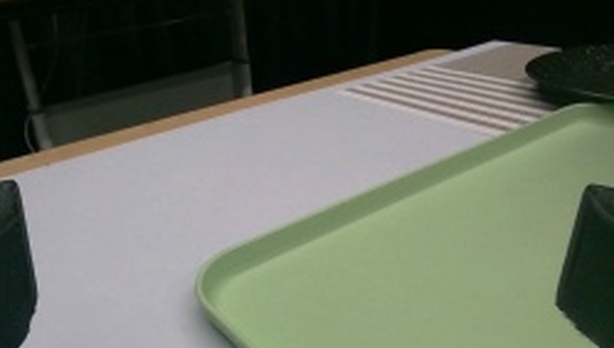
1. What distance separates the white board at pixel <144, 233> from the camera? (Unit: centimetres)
32.3 centimeters
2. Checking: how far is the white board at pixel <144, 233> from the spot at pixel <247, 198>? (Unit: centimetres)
7.4 centimeters
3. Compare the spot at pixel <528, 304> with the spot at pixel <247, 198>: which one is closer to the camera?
the spot at pixel <528, 304>
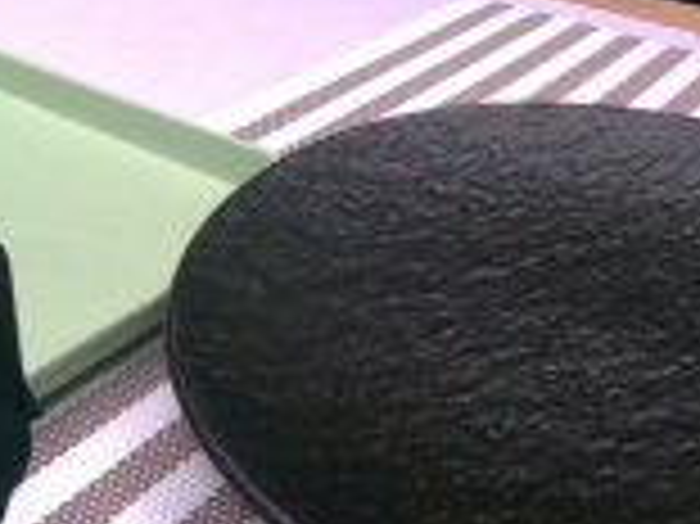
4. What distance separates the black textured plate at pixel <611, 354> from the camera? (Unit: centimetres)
22.9 centimeters
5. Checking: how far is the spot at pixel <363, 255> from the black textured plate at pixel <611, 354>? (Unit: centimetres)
6.8 centimeters
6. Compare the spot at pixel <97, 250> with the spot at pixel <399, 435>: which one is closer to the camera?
the spot at pixel <399, 435>
